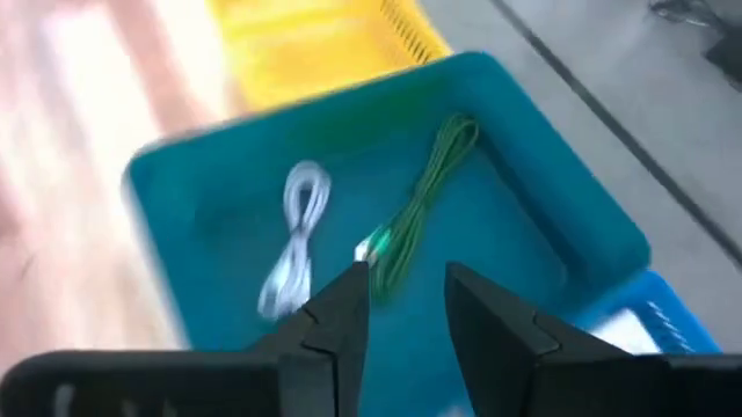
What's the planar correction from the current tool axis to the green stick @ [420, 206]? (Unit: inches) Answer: 1.0 in to the right, 1.6 in down
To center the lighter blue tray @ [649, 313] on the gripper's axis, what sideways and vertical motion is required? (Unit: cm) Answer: 16.3 cm to the right, 8.7 cm down
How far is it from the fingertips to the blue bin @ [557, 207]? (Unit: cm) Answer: Approximately 20.5 cm
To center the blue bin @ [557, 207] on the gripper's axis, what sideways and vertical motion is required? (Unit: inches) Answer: 4.8 in to the right, 1.5 in down
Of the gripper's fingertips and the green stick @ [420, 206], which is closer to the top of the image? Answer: The green stick @ [420, 206]
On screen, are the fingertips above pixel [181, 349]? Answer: Yes
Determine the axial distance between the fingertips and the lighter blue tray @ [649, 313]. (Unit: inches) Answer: Approximately 4.0 in
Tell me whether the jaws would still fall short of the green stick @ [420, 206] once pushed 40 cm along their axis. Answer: No
